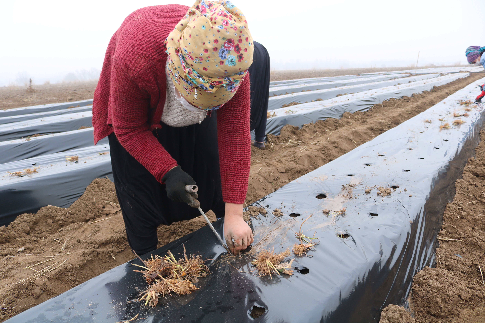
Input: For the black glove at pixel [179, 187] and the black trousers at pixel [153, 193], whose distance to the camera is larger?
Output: the black trousers
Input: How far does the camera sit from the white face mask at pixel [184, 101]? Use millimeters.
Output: approx. 1044mm
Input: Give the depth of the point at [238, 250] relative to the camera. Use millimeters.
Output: approx. 1296mm
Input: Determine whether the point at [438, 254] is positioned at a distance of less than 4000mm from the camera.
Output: yes
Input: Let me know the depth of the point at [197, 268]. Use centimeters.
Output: approx. 119.5cm
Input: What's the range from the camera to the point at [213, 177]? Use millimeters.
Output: approx. 1523mm
